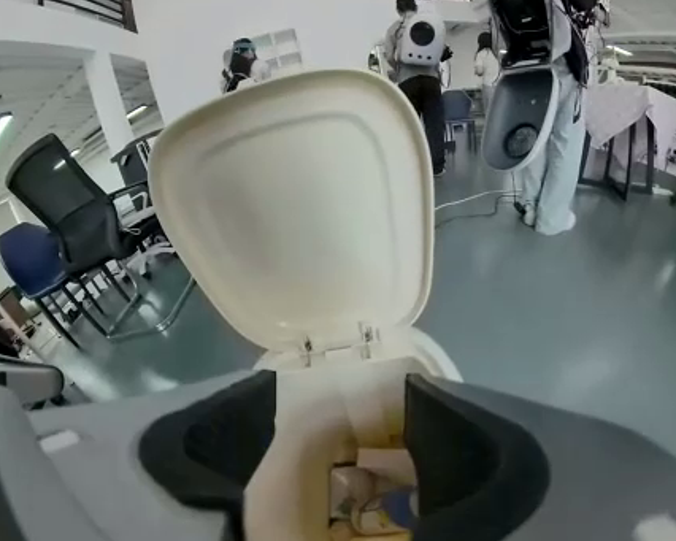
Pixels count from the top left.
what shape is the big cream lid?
it's a rounded, roughly square shape that narrows toward the hinges.
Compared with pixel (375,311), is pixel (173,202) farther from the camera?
No.
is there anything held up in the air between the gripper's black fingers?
no, the gripper doesn't seem to be holding anything up, its fingers are apart over the open bin.
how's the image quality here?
bright but a bit soft, with wide-angle distortion
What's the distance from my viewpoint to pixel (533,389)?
18.1 in.
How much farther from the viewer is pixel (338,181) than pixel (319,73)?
1.8 in.
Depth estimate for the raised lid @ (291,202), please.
6.5 in.
